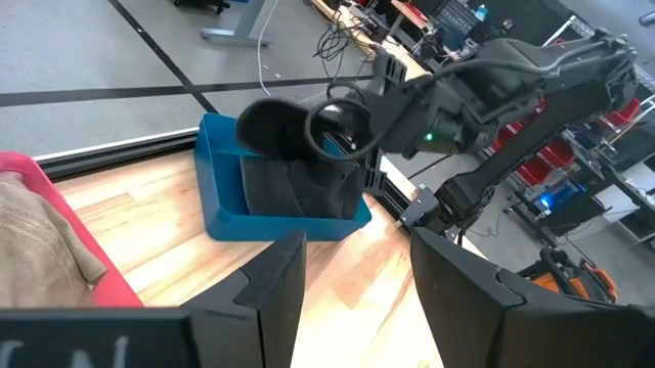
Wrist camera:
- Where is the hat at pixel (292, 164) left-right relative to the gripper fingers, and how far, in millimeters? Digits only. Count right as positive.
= -67
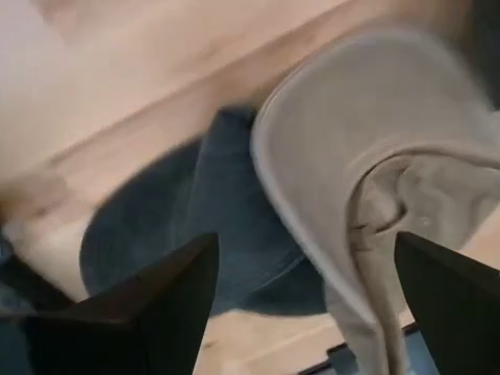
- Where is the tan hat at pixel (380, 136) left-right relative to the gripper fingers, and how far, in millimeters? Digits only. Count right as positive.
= 57
